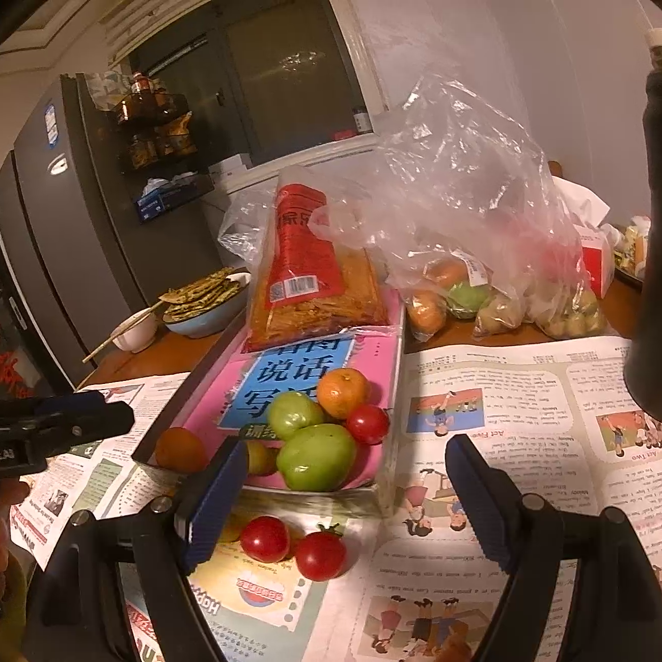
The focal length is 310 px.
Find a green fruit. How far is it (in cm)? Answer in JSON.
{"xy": [316, 458], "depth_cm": 18.0}
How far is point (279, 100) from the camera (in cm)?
103.1
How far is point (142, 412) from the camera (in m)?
0.352
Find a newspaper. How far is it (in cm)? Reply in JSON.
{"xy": [96, 476], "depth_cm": 26.1}
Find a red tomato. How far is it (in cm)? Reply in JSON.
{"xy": [266, 536], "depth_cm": 16.0}
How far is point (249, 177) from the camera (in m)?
1.196
